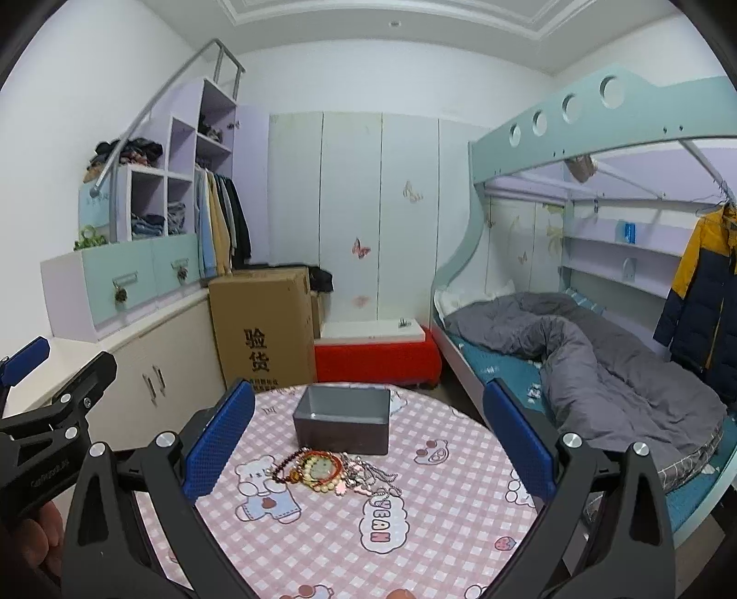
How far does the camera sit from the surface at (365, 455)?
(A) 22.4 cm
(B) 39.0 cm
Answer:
B
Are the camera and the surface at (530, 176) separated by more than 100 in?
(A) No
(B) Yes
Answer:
A
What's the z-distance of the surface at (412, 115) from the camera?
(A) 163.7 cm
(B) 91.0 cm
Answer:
A
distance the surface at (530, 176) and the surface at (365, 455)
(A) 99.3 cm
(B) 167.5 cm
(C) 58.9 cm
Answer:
B
